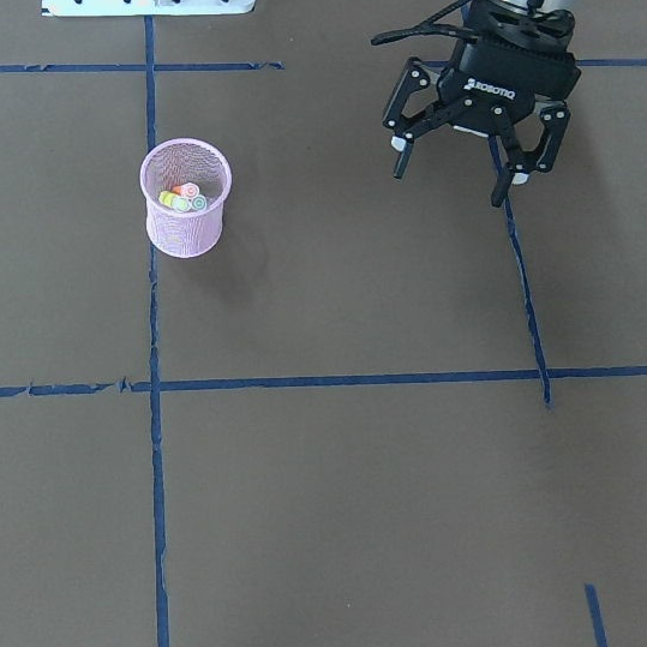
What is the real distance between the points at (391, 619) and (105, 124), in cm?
60.7
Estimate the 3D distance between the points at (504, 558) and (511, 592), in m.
0.030
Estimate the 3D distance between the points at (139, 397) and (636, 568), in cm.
49.9
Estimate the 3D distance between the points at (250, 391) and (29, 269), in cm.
26.8
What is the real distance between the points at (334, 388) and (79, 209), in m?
0.337
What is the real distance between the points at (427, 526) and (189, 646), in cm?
24.9
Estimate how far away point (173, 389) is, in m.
0.834
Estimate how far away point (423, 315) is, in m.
0.881
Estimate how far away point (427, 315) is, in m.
0.881
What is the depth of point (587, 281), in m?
0.902
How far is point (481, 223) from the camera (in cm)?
92.6
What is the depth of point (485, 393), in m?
0.847
